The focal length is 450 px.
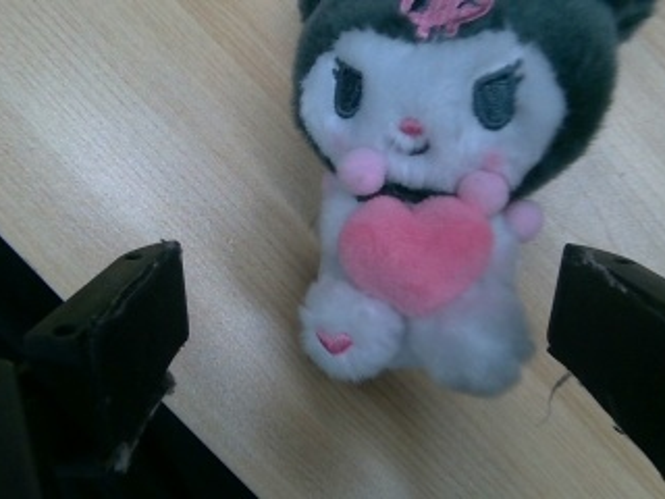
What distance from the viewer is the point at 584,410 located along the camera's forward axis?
143mm

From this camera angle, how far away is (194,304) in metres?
0.144

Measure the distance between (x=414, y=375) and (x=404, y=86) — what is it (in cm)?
9.0

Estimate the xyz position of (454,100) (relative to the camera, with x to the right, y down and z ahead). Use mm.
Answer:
(25, -31, 93)

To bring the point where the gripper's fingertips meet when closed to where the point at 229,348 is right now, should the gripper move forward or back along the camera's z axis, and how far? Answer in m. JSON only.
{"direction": "forward", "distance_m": 0.032}

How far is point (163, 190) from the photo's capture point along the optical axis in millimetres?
142

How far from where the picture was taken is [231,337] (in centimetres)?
14.4

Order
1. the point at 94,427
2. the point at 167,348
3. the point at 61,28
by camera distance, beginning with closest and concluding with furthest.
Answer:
the point at 94,427 < the point at 167,348 < the point at 61,28

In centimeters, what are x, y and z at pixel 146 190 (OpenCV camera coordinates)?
(-5.9, -1.9, 14.2)

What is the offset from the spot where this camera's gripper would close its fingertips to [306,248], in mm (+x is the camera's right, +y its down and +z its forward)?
(-16, -7, 30)

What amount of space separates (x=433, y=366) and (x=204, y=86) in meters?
0.106

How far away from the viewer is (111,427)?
0.223 feet

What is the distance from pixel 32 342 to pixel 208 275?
8.2 cm

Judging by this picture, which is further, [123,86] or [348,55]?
[123,86]

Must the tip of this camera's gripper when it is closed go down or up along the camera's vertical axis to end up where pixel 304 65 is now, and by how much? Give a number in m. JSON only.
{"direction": "up", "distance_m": 0.049}

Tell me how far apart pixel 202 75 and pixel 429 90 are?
78 mm

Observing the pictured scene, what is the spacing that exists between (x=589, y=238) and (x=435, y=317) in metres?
0.073

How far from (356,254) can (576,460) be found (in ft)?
0.356

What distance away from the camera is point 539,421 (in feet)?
0.471

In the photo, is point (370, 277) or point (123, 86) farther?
point (123, 86)

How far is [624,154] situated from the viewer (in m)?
0.137

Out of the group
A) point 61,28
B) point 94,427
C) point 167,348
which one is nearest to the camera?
point 94,427

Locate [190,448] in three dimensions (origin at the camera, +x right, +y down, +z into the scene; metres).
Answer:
(-0.048, 0.067, 0.151)

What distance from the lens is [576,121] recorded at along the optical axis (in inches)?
3.67

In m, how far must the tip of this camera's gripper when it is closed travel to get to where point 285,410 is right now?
0.061

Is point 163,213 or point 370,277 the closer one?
point 370,277

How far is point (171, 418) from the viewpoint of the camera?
0.491ft
